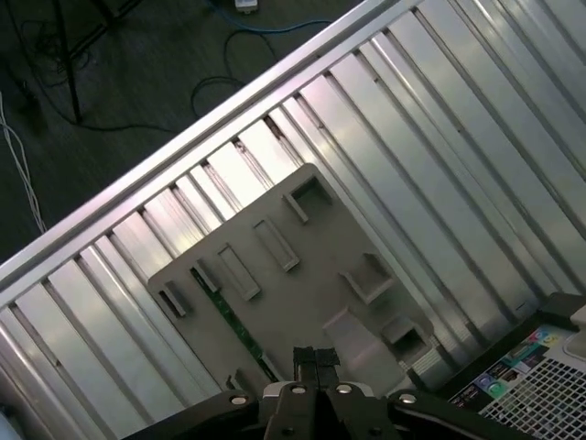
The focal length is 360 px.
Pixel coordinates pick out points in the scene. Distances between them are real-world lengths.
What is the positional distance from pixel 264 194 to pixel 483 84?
0.862ft

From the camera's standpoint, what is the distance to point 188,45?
1200 mm

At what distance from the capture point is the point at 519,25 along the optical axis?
0.387 metres

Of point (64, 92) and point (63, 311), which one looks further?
point (64, 92)

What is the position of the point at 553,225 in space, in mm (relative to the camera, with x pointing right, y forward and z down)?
(277, 380, 1)

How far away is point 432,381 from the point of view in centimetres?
37.0

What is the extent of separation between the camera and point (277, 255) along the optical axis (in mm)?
354

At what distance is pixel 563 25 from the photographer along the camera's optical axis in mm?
384

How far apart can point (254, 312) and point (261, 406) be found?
25.0 cm

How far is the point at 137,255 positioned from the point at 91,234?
52 mm

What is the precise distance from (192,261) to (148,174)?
0.106 m

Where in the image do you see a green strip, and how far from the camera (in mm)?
(234, 320), 345 mm

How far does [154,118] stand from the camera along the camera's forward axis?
46.72 inches

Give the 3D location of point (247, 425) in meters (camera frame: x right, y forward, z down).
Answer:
(-0.013, 0.107, 0.059)

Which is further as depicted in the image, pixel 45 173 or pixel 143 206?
pixel 45 173

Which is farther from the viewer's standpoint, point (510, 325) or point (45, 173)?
point (45, 173)

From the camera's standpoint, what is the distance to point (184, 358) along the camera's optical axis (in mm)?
362

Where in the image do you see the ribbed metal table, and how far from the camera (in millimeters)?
(430,138), 381 millimeters

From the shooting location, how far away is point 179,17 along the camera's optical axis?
47.31 inches
